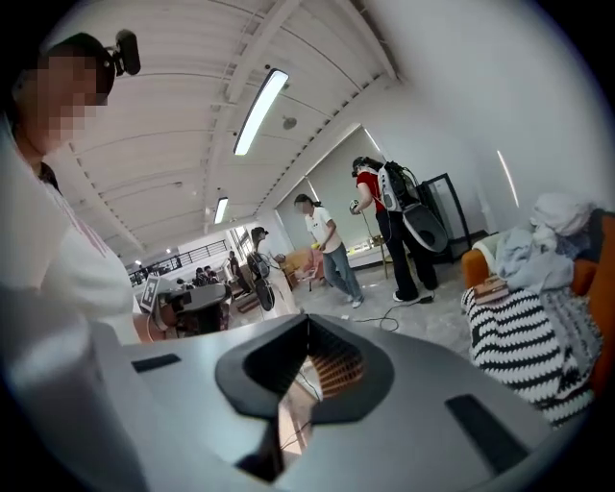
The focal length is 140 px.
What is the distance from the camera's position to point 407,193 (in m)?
1.063

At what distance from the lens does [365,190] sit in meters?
1.238

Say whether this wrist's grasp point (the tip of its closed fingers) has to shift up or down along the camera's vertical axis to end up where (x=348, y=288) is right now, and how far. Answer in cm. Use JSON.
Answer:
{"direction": "down", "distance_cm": 51.4}

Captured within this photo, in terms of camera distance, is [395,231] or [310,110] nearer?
[395,231]

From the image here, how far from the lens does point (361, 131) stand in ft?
7.083

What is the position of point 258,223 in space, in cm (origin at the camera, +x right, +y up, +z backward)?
(-179.2, 77.5, -509.7)

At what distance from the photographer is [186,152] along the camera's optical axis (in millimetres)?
1478

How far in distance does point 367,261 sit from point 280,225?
9.409 feet

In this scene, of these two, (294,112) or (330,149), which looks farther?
(330,149)

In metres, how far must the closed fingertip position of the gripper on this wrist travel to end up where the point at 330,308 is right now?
2.080

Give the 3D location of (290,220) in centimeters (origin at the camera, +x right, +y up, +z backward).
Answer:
(-49.0, 71.6, -423.7)

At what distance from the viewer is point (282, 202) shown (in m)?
4.281

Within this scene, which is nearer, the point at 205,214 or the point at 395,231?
the point at 395,231

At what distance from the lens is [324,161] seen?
2916 mm

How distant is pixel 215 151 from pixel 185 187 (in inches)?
43.64

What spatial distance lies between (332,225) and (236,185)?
2560 mm

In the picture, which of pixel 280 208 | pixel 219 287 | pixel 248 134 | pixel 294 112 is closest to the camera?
pixel 219 287

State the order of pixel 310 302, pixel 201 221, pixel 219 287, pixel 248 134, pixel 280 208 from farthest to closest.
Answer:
pixel 280 208, pixel 201 221, pixel 310 302, pixel 248 134, pixel 219 287

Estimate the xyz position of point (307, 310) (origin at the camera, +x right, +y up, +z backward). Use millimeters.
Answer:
(-3, -1087, -2254)

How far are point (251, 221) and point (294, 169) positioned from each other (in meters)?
2.524

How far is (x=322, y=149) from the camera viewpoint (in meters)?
2.649

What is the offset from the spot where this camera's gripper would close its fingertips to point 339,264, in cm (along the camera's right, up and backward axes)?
(40.0, -19.0, -161.1)

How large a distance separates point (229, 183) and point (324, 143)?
2.119 meters

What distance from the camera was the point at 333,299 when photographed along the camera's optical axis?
7.304ft

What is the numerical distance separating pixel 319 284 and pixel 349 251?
1.041 metres

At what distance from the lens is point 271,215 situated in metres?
4.545

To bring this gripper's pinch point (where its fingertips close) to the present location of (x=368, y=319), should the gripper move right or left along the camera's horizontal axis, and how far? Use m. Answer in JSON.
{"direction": "right", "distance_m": 0.638}
